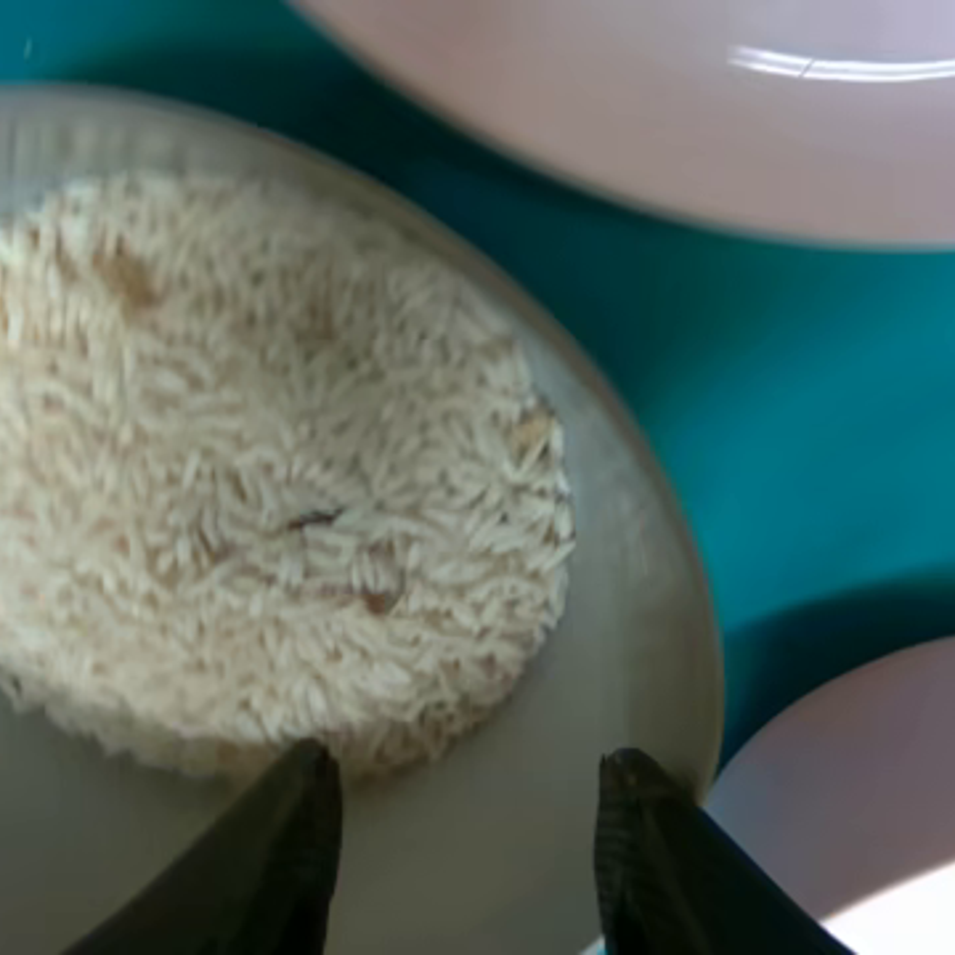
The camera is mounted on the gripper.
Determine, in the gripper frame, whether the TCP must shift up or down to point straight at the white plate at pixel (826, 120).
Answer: up
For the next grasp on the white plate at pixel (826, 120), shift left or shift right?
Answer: right
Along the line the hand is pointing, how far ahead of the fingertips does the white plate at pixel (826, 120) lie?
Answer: 2.9 cm
